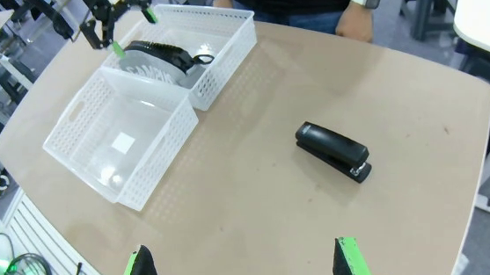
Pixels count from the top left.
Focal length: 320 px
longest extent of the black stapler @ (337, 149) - 0.118 m
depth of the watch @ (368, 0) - 0.577 m
